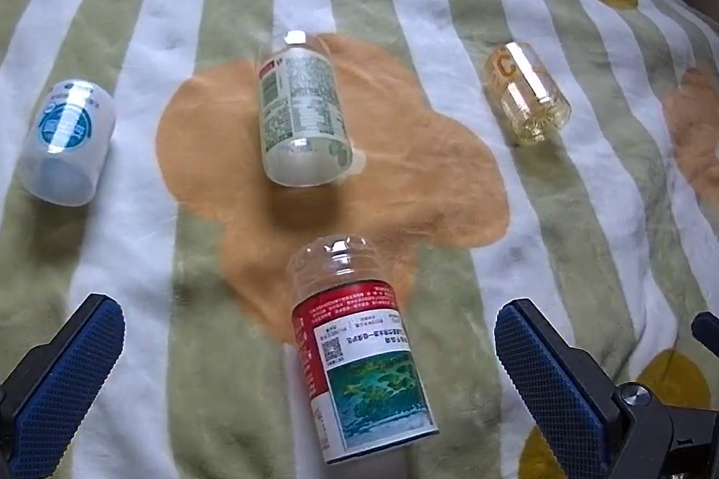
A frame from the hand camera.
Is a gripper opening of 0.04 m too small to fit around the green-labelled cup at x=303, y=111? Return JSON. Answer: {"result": true}
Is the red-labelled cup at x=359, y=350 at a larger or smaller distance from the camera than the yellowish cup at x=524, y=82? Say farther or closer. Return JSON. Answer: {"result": "closer"}
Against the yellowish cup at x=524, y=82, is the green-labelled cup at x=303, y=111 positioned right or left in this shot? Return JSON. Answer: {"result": "left"}
